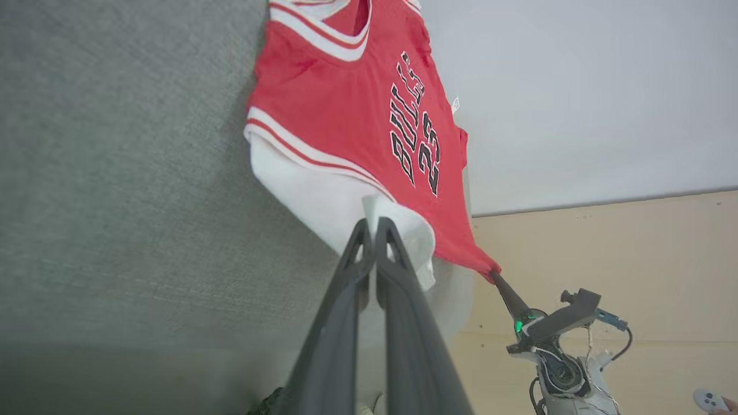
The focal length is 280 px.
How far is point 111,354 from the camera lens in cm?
13.0

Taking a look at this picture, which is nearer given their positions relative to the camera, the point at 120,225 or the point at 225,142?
the point at 120,225

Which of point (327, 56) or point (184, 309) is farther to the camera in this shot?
point (327, 56)

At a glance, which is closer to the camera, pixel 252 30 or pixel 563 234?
pixel 252 30

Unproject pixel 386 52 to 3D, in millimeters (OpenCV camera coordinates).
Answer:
(17, -182, 303)

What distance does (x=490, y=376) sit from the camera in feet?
3.140

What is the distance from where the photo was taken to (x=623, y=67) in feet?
2.077

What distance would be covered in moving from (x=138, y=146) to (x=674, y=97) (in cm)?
107.8

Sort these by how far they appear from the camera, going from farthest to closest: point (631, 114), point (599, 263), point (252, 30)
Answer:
point (599, 263) > point (631, 114) > point (252, 30)

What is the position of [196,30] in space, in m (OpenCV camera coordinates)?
(-0.092, -0.100, 0.142)

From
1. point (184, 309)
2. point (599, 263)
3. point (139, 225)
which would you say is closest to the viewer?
point (139, 225)

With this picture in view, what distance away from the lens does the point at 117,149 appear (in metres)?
0.116

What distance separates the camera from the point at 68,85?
0.102 m

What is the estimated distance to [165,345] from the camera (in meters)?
0.142

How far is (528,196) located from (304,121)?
44.66 inches

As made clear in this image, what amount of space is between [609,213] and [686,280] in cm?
31.6

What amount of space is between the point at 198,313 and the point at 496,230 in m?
1.247

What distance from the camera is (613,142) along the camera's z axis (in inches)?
32.68

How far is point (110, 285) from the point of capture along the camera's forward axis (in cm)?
11.8

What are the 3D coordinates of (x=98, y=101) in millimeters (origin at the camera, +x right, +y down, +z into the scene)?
(-112, -49, 110)

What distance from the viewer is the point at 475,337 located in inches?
40.40

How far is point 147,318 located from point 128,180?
0.067 metres

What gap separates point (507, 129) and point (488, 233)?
0.526 meters
